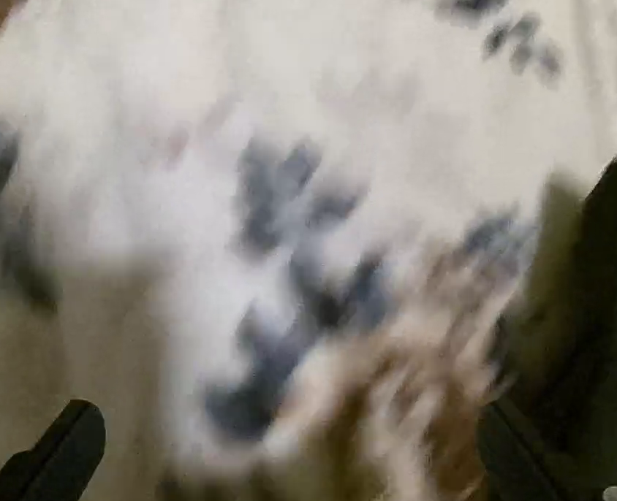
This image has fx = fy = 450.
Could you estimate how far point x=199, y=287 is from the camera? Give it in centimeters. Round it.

Looks like 14 centimeters.

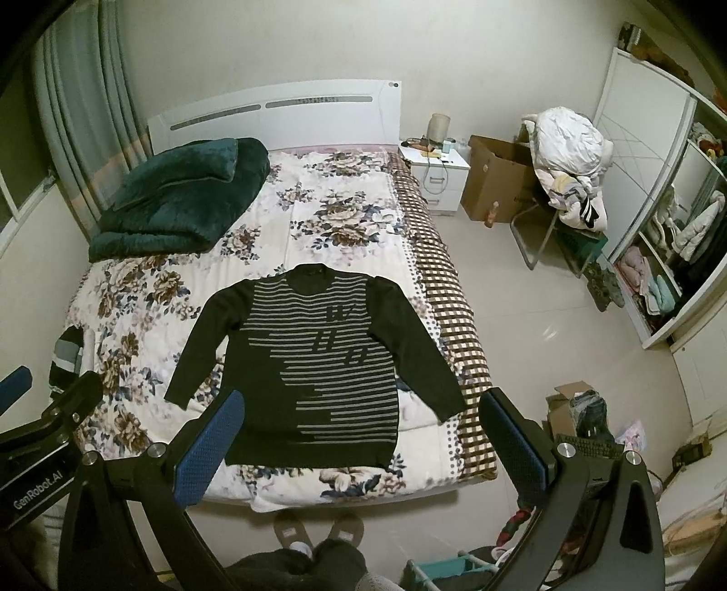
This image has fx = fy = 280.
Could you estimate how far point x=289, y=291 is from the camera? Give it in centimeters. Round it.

Looks like 88 centimeters.

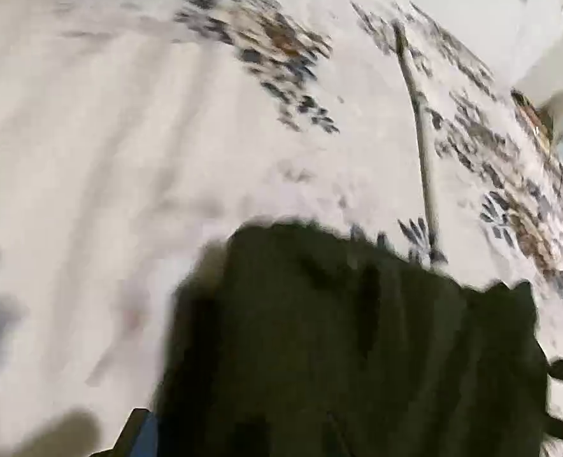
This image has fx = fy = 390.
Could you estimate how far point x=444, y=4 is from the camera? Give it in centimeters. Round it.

Looks like 108 centimeters.

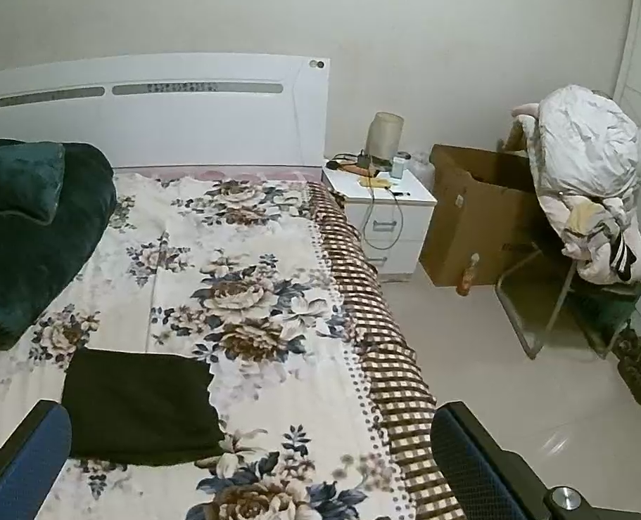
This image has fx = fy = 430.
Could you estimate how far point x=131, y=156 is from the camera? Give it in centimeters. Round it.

Looks like 160 centimeters.

